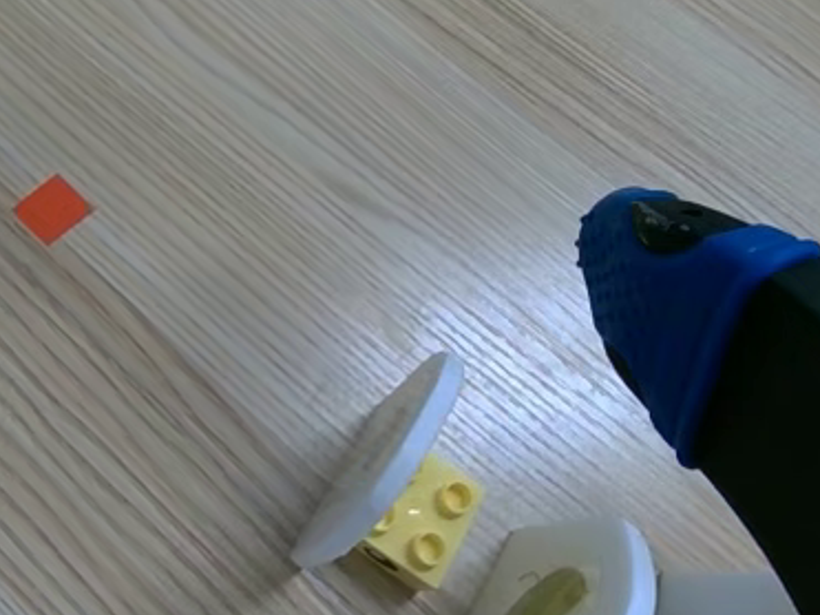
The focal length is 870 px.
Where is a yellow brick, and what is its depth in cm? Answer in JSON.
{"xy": [416, 543], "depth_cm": 23.8}
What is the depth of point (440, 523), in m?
0.244
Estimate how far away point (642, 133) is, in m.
0.335
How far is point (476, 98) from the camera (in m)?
0.332
